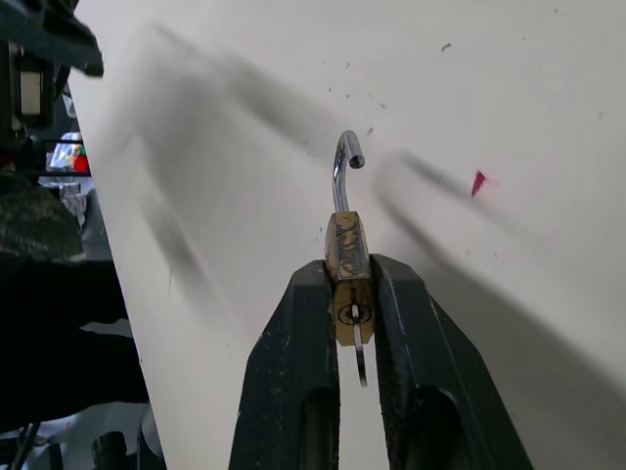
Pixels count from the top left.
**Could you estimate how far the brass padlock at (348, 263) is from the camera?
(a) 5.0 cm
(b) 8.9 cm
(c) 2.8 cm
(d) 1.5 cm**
(b) 8.9 cm

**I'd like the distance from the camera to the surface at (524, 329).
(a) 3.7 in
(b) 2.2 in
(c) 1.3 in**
(a) 3.7 in

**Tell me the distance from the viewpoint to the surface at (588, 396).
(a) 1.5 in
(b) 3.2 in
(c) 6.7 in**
(b) 3.2 in

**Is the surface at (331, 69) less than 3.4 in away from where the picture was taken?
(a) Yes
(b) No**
(b) No

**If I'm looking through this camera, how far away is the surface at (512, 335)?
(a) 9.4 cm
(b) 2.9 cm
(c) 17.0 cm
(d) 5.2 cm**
(a) 9.4 cm

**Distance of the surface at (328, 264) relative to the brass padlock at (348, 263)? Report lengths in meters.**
0.007 m

